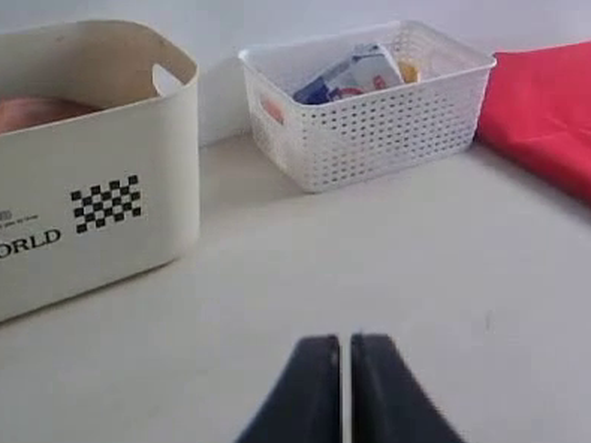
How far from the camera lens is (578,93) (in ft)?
2.744

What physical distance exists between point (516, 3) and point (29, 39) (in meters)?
0.587

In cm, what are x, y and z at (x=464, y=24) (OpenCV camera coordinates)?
(20.6, -24.0, 88.2)

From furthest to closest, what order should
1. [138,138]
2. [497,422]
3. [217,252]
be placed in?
[217,252] → [138,138] → [497,422]

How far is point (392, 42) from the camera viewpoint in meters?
0.835

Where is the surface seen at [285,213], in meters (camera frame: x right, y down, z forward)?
(-0.009, -0.007, 0.654)

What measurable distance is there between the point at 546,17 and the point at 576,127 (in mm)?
249

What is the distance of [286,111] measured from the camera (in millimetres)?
673

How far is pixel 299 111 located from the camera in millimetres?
640

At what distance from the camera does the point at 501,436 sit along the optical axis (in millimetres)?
441

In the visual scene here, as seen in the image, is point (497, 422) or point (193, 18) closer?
point (497, 422)

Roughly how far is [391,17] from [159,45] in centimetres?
30.7

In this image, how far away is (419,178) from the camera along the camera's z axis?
0.696m

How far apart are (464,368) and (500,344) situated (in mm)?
37

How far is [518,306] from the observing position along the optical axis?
1.766ft

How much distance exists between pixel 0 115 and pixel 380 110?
31.8cm

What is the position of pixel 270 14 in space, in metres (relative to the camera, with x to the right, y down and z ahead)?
(-0.026, -0.209, 0.739)

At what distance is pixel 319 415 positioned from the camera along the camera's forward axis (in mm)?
90

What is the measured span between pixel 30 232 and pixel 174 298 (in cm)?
11.2

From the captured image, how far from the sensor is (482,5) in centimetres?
87.9

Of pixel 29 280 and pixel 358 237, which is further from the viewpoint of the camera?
pixel 358 237

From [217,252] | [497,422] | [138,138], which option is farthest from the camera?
[217,252]

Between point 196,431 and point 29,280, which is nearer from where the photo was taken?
point 196,431
